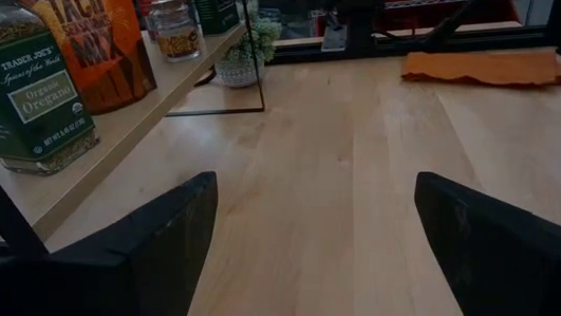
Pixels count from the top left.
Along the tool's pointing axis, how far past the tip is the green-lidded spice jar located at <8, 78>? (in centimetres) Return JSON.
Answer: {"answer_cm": 6.9}
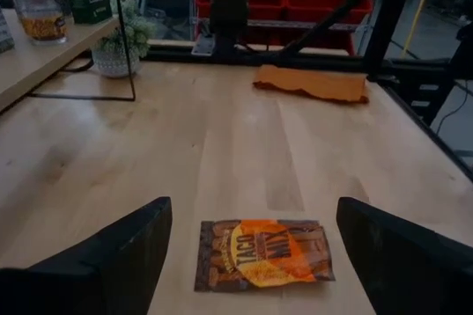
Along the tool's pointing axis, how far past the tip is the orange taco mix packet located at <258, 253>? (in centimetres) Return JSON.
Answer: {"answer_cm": 12.9}
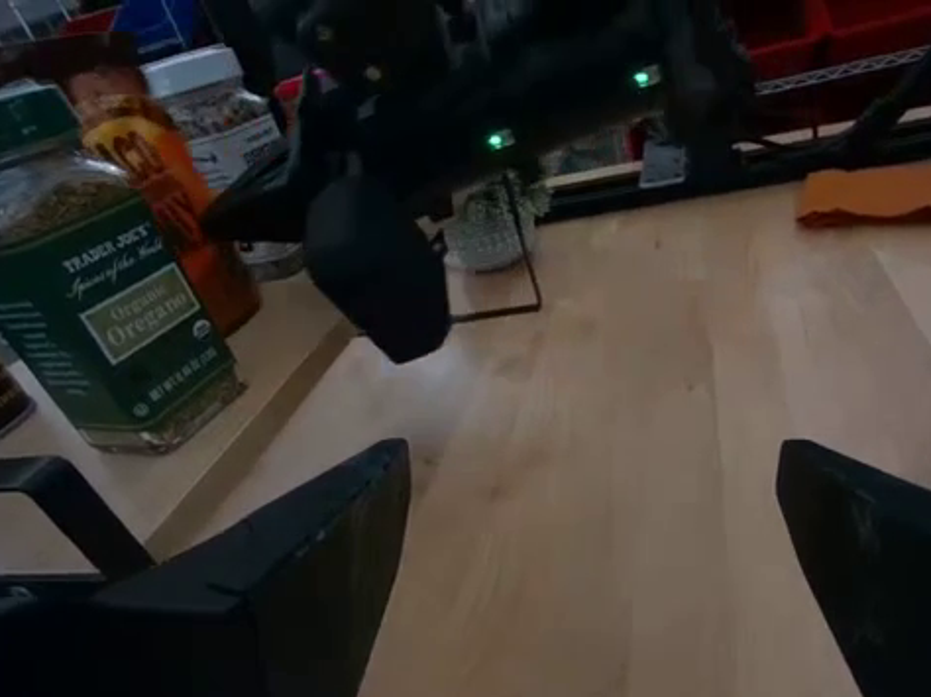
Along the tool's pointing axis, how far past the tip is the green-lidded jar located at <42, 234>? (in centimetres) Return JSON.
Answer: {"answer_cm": 7.2}
